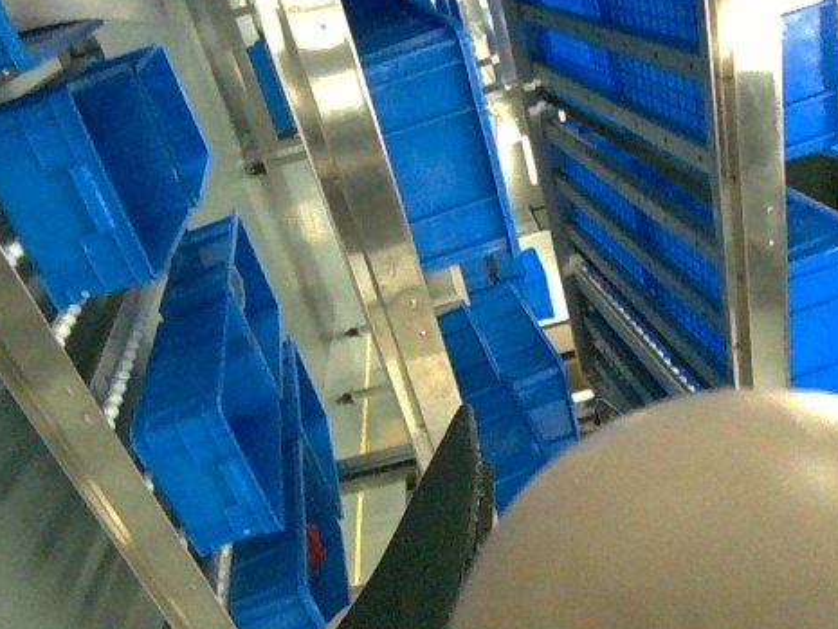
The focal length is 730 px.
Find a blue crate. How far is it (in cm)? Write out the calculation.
Position in the image: (92, 163)
Edge pixels: (61, 88), (143, 282)
Apparent size = sqrt((143 - 61)^2 + (282 - 88)^2) = 211 px
Physical size: about 30.0 cm
Depth = focal length * physical size / apparent size = 730 * 30.0 / 211 = 103.8 cm
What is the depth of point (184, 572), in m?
1.271
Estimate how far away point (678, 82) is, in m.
1.227
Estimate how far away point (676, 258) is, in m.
1.429
